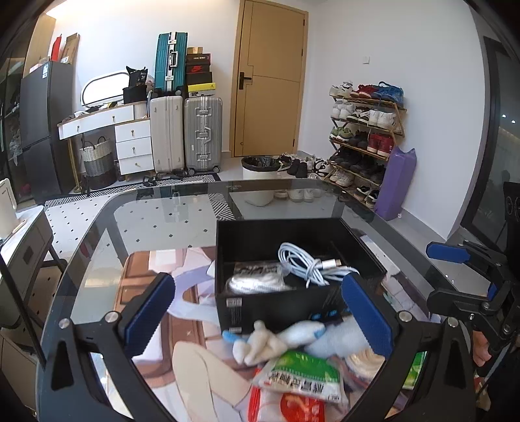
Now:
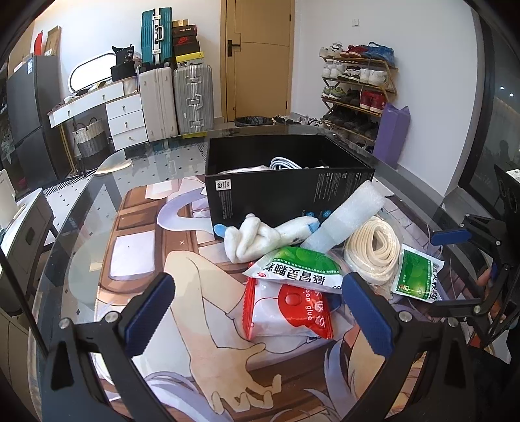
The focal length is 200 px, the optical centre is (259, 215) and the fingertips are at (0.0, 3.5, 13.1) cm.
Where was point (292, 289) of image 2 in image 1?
[293, 397]
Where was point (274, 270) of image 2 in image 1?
[278, 379]
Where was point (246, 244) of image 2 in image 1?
[254, 356]
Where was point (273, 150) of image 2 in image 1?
[282, 231]
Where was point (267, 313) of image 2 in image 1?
[271, 415]
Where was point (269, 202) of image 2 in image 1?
[278, 306]
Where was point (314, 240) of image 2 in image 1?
[318, 347]
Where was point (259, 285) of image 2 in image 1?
[264, 391]
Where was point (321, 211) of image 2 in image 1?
[328, 311]
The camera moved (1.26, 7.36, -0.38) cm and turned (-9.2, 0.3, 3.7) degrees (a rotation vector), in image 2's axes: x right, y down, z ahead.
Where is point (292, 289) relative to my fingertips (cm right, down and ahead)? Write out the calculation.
Match in image 1: (293, 397)
Lens distortion: too large to triangulate
Depth ≈ 14.3 cm
Right of the camera ≈ 2.5 cm
Down from the camera ≈ 5.6 cm
From the fingertips = (right, down, depth) - fingertips = (2.5, 5.6, 14.3) - (0.0, 3.5, 13.1) = (2.5, 2.1, 1.2) cm
If I closed now, would that point be between the fingertips? no
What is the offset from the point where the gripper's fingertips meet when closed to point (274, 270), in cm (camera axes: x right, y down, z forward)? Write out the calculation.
Match in image 1: (278, 379)
Lens distortion: too large to triangulate
Depth ≈ 15.0 cm
Right of the camera = (x - centre x) * depth / focal length = (274 - 259) * 15.0 / 200 = 1.1 cm
Down from the camera = (y - centre y) * depth / focal length = (270 - 215) * 15.0 / 200 = 4.1 cm
From the fingertips = (right, down, depth) - fingertips = (1.1, 4.1, 15.0) - (0.0, 3.5, 13.1) = (1.1, 0.6, 1.9) cm
If I closed now, would that point be between the fingertips? no
